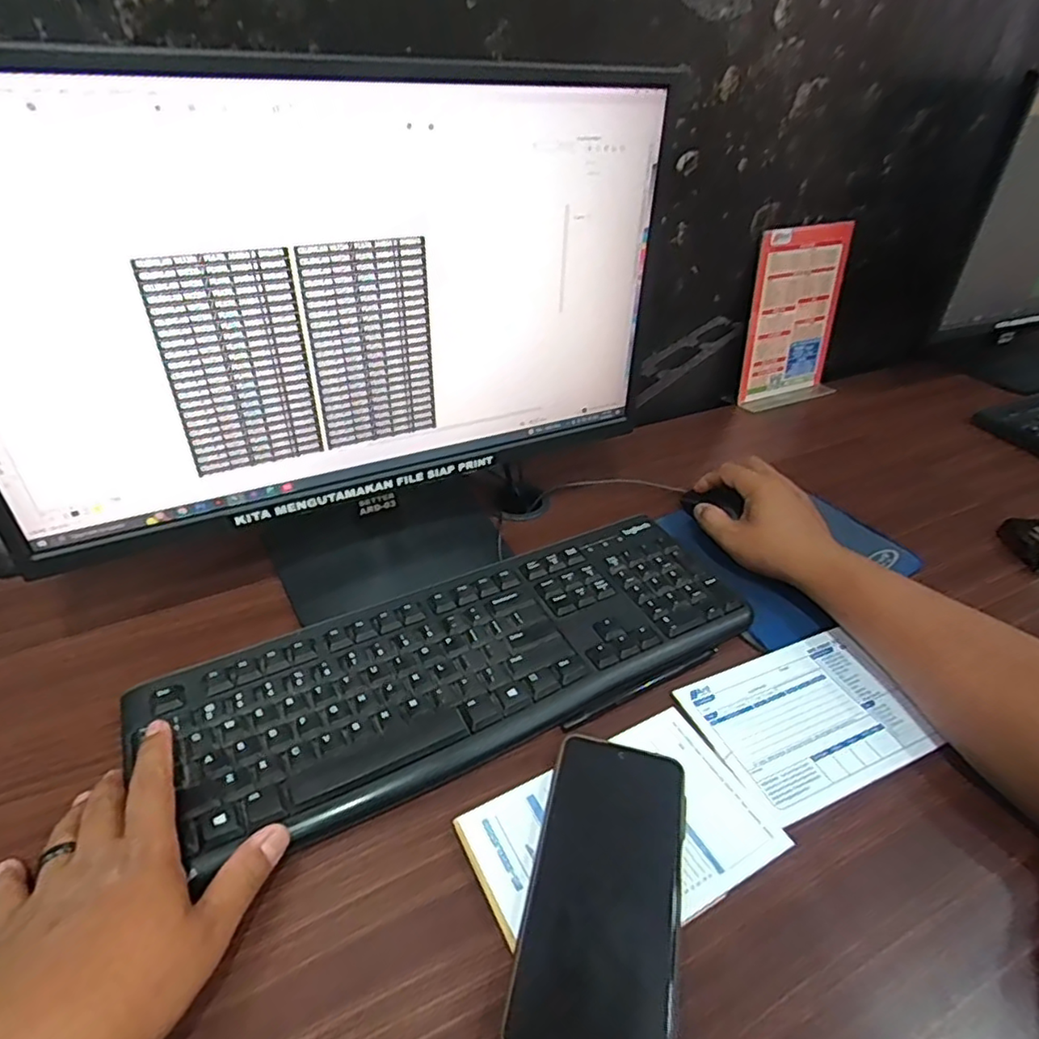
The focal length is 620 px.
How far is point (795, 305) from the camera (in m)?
0.773
